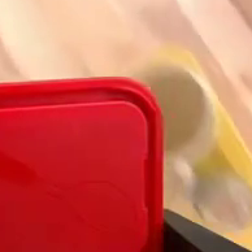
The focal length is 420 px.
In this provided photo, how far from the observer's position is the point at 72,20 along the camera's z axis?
0.36 meters

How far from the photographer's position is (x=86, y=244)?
0.292 feet

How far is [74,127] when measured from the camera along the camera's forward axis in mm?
87

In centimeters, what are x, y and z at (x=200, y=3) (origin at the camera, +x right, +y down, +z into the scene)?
(5.4, -9.4, 35.7)

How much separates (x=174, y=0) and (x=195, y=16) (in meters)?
0.02

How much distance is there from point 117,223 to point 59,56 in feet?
0.95

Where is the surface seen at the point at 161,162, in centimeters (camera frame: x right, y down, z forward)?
(0.7, 0.8, 9.6)

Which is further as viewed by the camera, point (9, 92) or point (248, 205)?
point (248, 205)

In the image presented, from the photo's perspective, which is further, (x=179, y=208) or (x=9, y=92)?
(x=179, y=208)

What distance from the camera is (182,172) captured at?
305 millimetres

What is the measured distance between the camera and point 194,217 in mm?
312

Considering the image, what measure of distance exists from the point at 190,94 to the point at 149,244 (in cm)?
16.3

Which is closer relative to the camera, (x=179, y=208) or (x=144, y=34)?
(x=179, y=208)

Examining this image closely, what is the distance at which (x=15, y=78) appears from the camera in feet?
1.21

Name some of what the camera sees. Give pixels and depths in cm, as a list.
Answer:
- red flip lid (52, 223): 8.6 cm
- round can (181, 100): 25.1 cm

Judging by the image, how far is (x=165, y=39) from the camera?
14.16 inches

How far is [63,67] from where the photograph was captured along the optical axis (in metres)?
0.36

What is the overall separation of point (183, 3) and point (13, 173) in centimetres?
30.0
